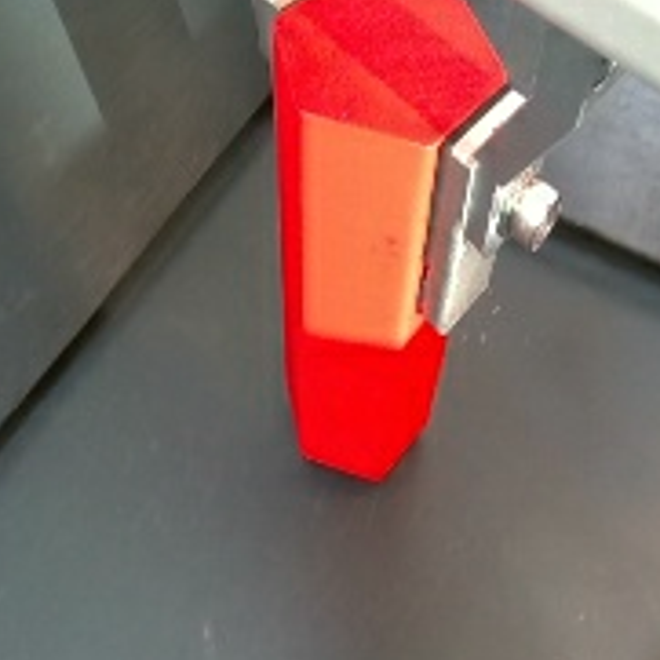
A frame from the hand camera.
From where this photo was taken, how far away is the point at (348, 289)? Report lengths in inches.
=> 5.0in
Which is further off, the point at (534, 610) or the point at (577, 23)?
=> the point at (534, 610)
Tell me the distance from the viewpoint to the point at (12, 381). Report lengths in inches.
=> 7.6in
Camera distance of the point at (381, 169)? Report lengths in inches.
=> 4.3in
